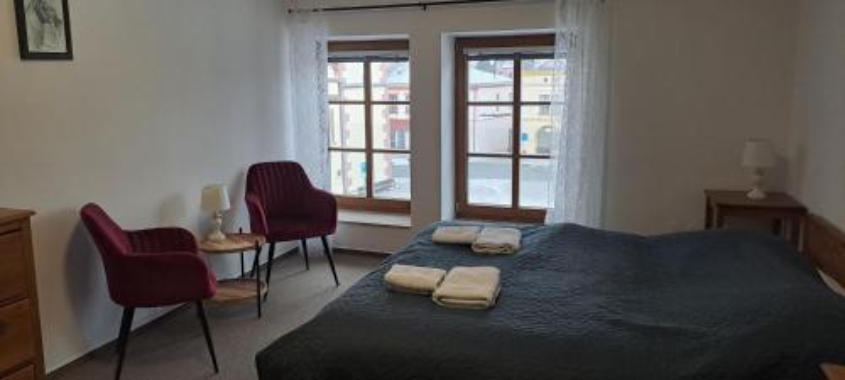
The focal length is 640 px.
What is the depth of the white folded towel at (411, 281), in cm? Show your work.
Opposite edges: (383, 274), (440, 283)
True size ≈ 23.1 cm
Size in pixels = sqrt((440 - 383)^2 + (283 - 274)^2) = 58 px
Depth = focal length * true size / size in pixels = 640 * 23.1 / 58 = 254.9 cm
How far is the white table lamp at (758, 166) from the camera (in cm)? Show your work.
Opposite edges: (760, 139), (754, 200)
True size ≈ 36.2 cm
Size in pixels = sqrt((760 - 754)^2 + (200 - 139)^2) = 61 px
Depth = focal length * true size / size in pixels = 640 * 36.2 / 61 = 379.8 cm
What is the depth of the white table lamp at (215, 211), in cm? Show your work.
Opposite edges: (215, 183), (215, 241)
True size ≈ 36.0 cm
Size in pixels = 241 - 183 = 58 px
Depth = focal length * true size / size in pixels = 640 * 36.0 / 58 = 397.2 cm
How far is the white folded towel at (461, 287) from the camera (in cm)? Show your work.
Opposite edges: (434, 288), (500, 288)
True size ≈ 25.5 cm
Size in pixels = 500 - 434 = 66 px
Depth = focal length * true size / size in pixels = 640 * 25.5 / 66 = 247.3 cm
